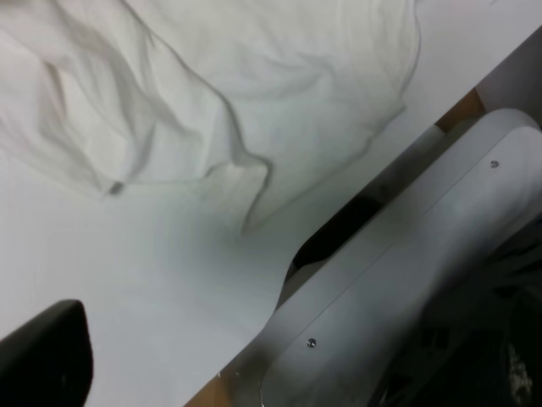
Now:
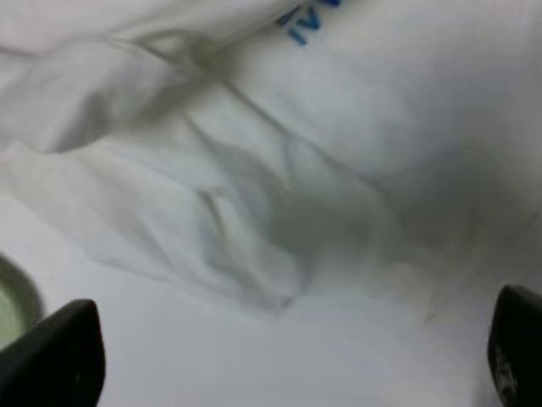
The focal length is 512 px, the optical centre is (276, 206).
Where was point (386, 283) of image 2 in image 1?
[222, 196]
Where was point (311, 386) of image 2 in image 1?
[131, 273]
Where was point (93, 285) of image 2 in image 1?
out of view
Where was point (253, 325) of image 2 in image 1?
[82, 205]
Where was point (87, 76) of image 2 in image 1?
out of view
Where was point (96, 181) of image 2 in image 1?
out of view
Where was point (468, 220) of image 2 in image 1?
[304, 155]
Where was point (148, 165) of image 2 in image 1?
out of view
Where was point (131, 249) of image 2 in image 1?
out of view
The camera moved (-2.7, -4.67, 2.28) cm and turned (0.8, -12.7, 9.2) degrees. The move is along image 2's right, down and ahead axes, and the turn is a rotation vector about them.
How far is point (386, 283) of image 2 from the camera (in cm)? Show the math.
In image 1: (222, 196)
Lens distortion: small
Corrected for the turn = (222, 196) rotated by (-0.8, 12.7, -9.2) degrees = (335, 203)
Disparity in y = 203 - 283 = -80 px
Pixels from centre = 203 - 206 = -3 px
Depth = (focal length × move down - pixels from centre × move ahead) / disparity = (512 × (-4.67) - (-3) × 2.28) / (-80) = (-2391.04 - (-6.84)) / (-80) = -2384.2 / (-80) = 29.8 cm
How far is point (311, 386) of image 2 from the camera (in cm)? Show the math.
In image 1: (131, 273)
Lens distortion: small
Corrected for the turn = (131, 273) rotated by (-0.8, 12.7, -9.2) degrees = (260, 291)
Disparity in y = 291 - 386 = -95 px
Pixels from centre = 291 - 206 = 85 px
Depth = (focal length × move down - pixels from centre × move ahead) / disparity = (512 × (-4.67) - 85 × 2.28) / (-95) = (-2391.04 - 193.8) / (-95) = -2584.84 / (-95) = 27.2 cm
